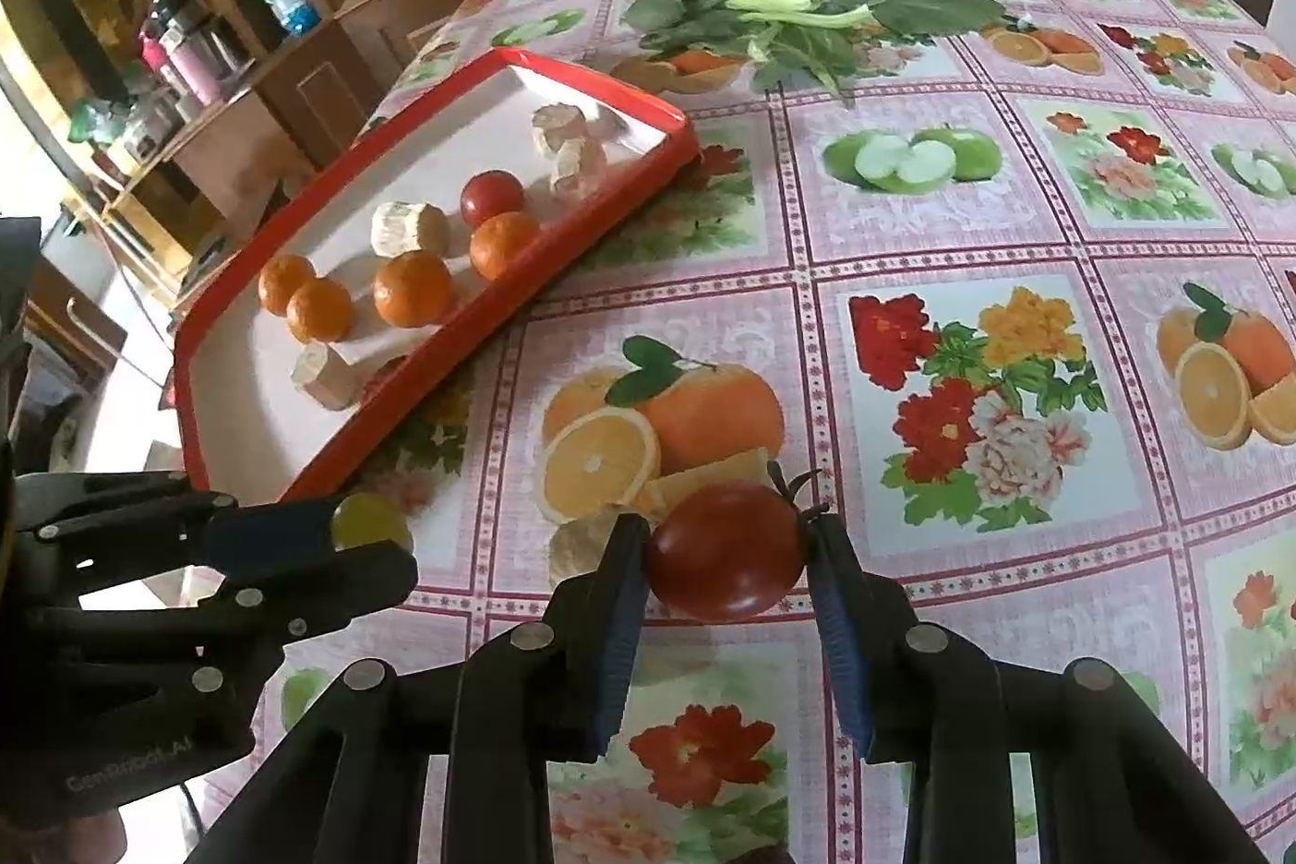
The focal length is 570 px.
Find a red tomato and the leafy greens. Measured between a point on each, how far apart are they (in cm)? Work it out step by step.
Red tomato: at (728, 552), depth ~ 10.3 cm
Leafy greens: at (819, 9), depth ~ 30.7 cm
Offset across the image ~ 28.1 cm
Depth offset = 30.7 - 10.3 = 20.4 cm
Straight-line distance = sqrt(offset across the image**2 + depth offset**2) = sqrt(28.1**2 + 20.4**2) = 34.7 cm
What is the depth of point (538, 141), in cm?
26.8
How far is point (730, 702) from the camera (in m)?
0.149
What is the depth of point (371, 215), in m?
0.284
